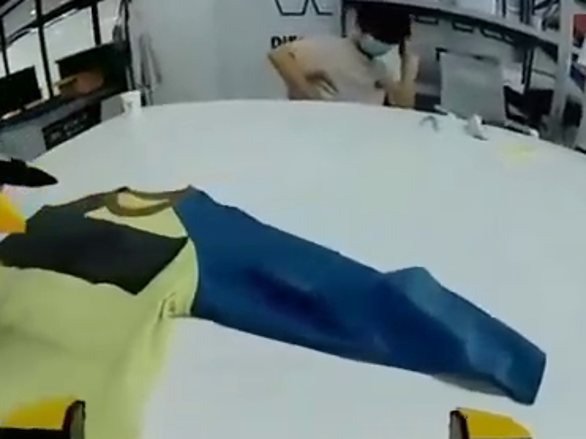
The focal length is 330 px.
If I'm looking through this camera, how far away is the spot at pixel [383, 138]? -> About 67.5 cm.
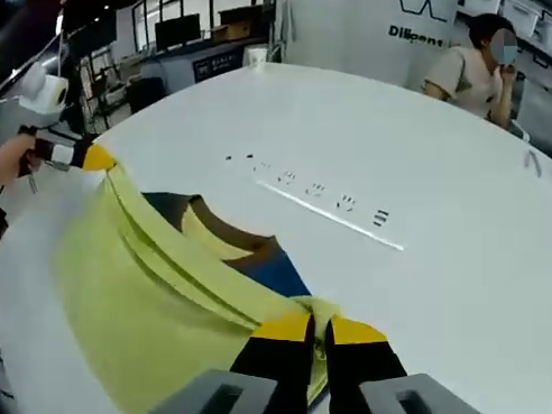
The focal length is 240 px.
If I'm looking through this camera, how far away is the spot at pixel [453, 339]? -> About 14.2 cm.
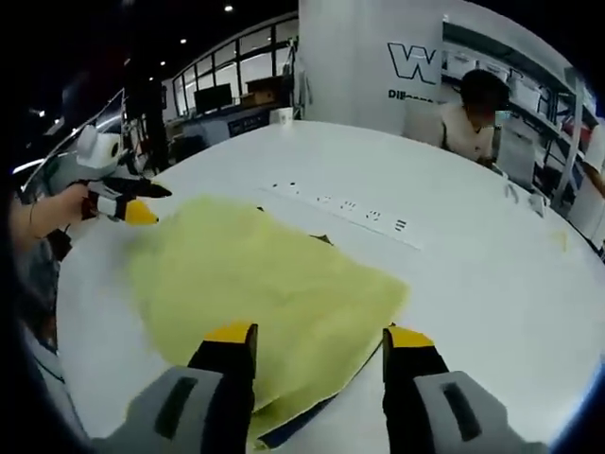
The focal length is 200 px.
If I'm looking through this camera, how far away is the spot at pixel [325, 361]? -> About 13.5 cm.
